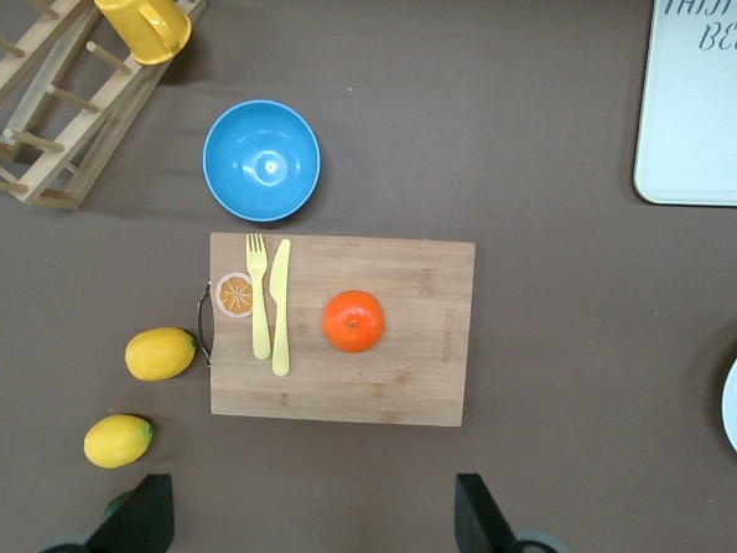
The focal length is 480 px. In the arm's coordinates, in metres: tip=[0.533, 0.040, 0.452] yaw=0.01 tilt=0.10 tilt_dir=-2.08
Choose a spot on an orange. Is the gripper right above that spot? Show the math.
Orange: pixel (353, 321)
Where the gripper would land: (354, 294)
Error right in the picture ≈ 0.000 m
Error up in the picture ≈ -0.027 m
Picture right, in the arm's axes = (cos(yaw), sin(yaw)) = (cos(0.01), sin(0.01)) = (1.000, 0.010)
Picture up, in the arm's axes = (-sin(yaw), cos(yaw)) = (-0.010, 1.000)
Move = error right * picture right + error up * picture up = 0.000 * (1.000, 0.010) + (-0.027) * (-0.010, 1.000) = (0.000, -0.027) m
New position = tip + move = (0.533, 0.040) + (0.000, -0.027) = (0.533, 0.013) m
Distance to move = sqrt(0.000^2 + (-0.027)^2) = 0.027 m
Lined up (within 0.02 m)? 0.027 >= 0.02, so no
